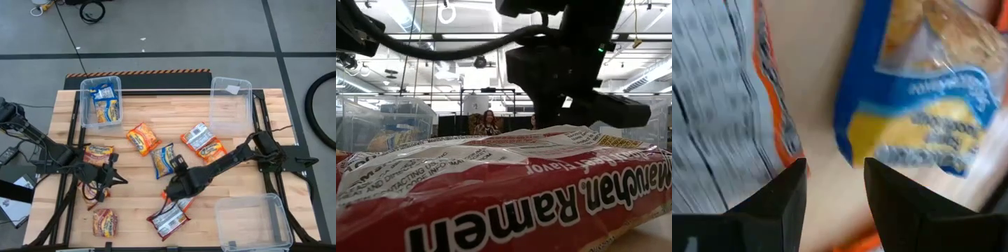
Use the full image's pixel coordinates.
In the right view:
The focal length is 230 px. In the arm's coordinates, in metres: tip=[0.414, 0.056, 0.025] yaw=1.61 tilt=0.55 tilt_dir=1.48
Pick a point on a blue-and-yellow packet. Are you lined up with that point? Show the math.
Blue-and-yellow packet: pixel (923, 99)
Spot straight below the gripper: (804, 137)
Error right in the picture: about 0.043 m
Error up in the picture: about 0.029 m
Picture right, in the arm's axes = (cos(yaw), sin(yaw)) = (cos(1.61), sin(1.61)) = (-0.039, 0.999)
Picture up, in the arm's axes = (-sin(yaw), cos(yaw)) = (-0.999, -0.039)
Move = error right * picture right + error up * picture up = 0.043 * (-0.039, 0.999) + 0.029 * (-0.999, -0.039) = (-0.031, 0.042) m
Goal = tip + move = (0.414, 0.056) + (-0.031, 0.042) = (0.383, 0.098) m
Length of the move = sqrt((-0.031)^2 + 0.042^2) = 0.052 m
Lined up (within 0.02 m)? 0.052 >= 0.02, so no
